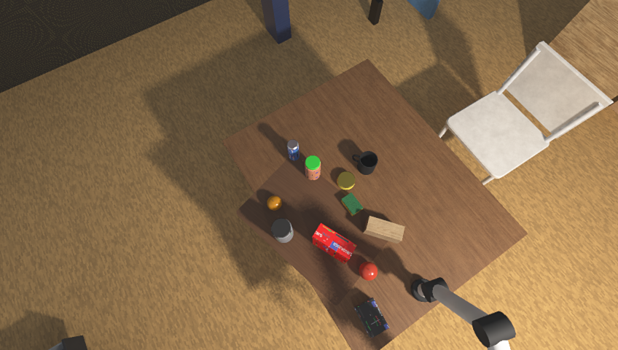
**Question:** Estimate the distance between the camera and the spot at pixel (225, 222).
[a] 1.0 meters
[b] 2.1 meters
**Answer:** b

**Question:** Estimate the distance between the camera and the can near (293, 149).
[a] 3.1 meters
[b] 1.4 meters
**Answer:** b

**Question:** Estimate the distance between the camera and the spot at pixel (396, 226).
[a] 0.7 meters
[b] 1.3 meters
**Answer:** b

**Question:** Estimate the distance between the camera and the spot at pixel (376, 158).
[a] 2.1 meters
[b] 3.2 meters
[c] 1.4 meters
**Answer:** c

